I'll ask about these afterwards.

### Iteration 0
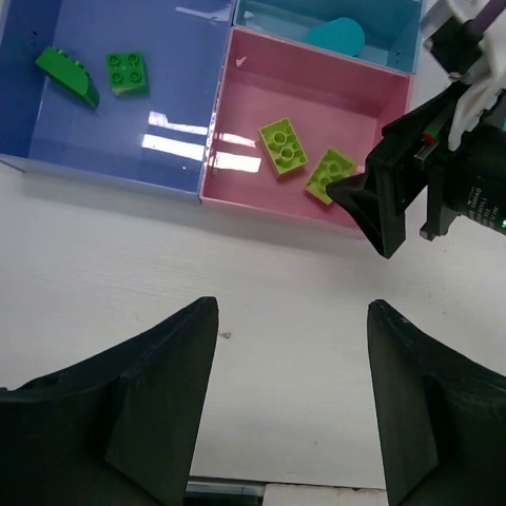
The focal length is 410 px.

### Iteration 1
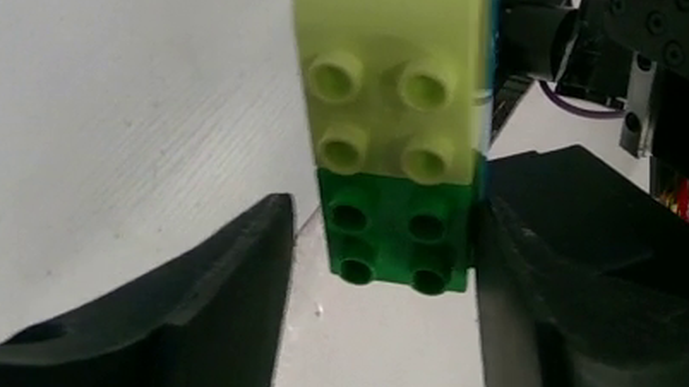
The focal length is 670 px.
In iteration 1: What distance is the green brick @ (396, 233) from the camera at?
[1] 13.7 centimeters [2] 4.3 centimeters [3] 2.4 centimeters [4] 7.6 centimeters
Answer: [1] 13.7 centimeters
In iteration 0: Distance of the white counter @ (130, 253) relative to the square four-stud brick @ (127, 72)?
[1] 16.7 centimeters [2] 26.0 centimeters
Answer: [1] 16.7 centimeters
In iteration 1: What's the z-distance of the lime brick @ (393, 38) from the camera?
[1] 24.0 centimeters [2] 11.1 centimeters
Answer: [2] 11.1 centimeters
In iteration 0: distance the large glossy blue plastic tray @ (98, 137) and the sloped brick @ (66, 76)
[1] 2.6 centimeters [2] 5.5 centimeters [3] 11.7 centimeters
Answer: [2] 5.5 centimeters
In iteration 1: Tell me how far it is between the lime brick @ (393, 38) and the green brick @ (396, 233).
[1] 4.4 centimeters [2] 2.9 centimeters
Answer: [1] 4.4 centimeters
